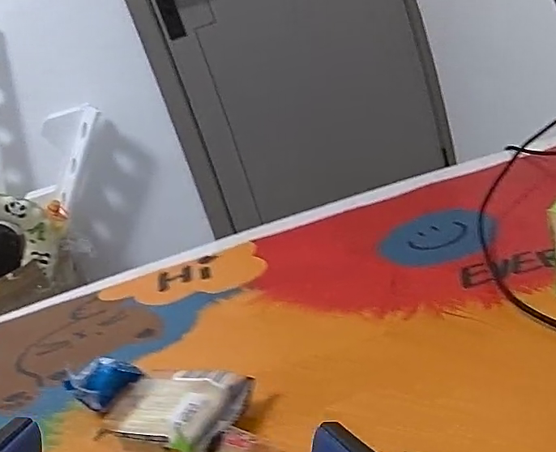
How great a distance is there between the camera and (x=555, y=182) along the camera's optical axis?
0.481 m

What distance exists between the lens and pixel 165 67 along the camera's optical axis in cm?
180.6

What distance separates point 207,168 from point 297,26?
537 millimetres

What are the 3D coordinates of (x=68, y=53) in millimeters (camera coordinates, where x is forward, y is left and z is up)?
(1746, 627, 548)

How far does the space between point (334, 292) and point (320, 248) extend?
7.7 cm

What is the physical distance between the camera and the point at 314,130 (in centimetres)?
193.4

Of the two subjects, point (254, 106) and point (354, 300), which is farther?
point (254, 106)

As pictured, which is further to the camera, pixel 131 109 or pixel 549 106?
pixel 131 109

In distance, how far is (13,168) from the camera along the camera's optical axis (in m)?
1.821

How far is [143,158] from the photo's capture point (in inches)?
74.31

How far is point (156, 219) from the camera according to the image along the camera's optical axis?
1.960 meters

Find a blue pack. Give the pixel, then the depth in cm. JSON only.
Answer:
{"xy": [104, 381], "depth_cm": 34.0}

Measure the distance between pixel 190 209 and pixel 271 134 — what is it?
358 mm

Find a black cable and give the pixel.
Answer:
(508, 294)

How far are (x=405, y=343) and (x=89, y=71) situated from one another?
1.666m

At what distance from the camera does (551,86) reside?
1218mm

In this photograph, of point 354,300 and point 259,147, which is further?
point 259,147

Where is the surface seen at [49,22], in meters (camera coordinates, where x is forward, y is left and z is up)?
(1.709, 0.681, 0.647)

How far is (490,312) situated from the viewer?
344 mm

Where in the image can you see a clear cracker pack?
(181, 408)
